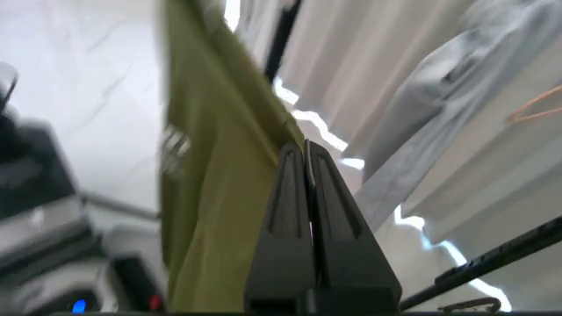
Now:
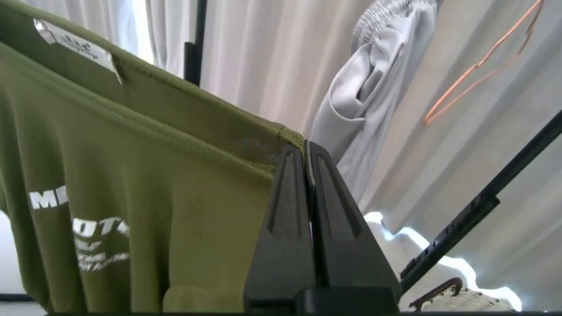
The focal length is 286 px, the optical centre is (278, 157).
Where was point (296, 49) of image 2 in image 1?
[383, 32]
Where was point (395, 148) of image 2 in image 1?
[461, 158]
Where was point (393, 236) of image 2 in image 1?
[432, 246]
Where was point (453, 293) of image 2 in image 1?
[487, 311]
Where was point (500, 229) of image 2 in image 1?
[558, 273]
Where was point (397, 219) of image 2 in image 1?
[440, 230]
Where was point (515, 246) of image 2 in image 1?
out of view
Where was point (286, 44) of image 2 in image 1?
[375, 25]
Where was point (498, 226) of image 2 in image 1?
[556, 269]
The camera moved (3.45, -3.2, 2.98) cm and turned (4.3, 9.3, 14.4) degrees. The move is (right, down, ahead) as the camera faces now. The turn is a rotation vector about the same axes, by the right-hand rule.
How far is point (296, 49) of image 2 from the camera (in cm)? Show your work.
Match in image 1: (383, 32)
Lens distortion: small
Without the rotation = (383, 32) rotated by (-4.3, -9.3, -14.4) degrees = (302, 46)
Disparity in x = 302 − 296 = 6 px, too small to triangulate
Depth by eye ≈ 130.8 cm
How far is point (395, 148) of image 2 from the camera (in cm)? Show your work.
Match in image 1: (461, 158)
Lens distortion: small
Without the rotation = (461, 158) rotated by (-4.3, -9.3, -14.4) degrees = (399, 142)
Disparity in y = 142 − 148 = -6 px, too small to triangulate
Depth by eye ≈ 124.4 cm
